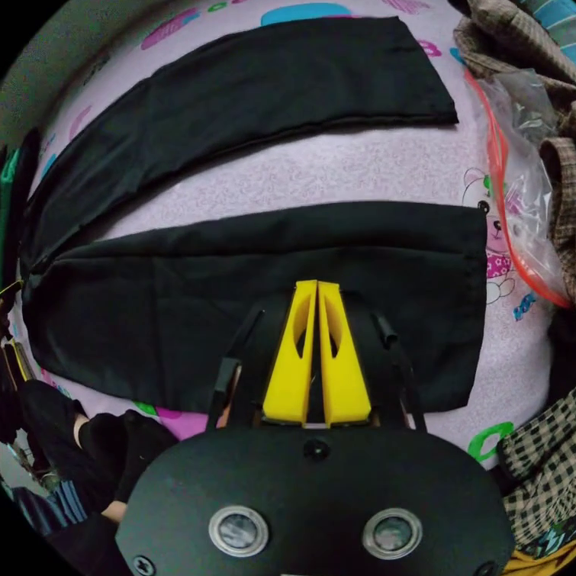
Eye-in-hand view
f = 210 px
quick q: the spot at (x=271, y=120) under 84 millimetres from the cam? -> no
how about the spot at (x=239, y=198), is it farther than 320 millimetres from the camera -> no
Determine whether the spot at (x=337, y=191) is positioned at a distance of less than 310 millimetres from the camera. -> yes
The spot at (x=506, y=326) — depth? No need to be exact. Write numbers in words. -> one hundred forty-four millimetres
